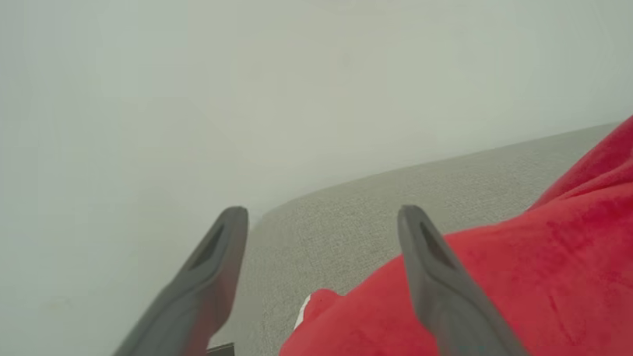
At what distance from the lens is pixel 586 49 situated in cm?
49.2

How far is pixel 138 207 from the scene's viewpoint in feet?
1.568

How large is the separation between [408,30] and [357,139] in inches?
5.54

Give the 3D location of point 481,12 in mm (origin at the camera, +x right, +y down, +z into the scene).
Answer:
(195, -196, 446)

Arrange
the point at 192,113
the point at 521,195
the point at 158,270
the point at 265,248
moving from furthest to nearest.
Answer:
the point at 158,270
the point at 192,113
the point at 265,248
the point at 521,195

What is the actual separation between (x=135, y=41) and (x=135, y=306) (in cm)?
36.5

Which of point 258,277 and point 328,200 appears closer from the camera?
point 258,277

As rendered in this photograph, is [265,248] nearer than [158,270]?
Yes

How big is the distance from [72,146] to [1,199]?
0.109 metres

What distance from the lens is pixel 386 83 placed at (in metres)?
0.466

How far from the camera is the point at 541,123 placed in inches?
21.00

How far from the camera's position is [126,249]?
0.500 m

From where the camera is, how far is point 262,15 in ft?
1.338

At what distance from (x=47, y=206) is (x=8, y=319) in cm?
20.2

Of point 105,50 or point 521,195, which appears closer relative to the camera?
point 521,195

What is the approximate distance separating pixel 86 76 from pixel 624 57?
681 millimetres

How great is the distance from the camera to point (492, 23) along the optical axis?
45.5cm

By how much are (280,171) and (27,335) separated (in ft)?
1.434

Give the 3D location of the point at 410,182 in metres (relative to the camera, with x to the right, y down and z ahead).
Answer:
(0.093, 0.004, 0.367)

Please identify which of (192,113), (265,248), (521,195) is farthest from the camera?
(192,113)

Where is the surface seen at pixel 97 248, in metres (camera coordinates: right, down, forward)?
(-0.282, 0.091, 0.492)

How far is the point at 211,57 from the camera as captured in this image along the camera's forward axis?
417 millimetres

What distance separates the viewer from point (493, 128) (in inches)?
20.60
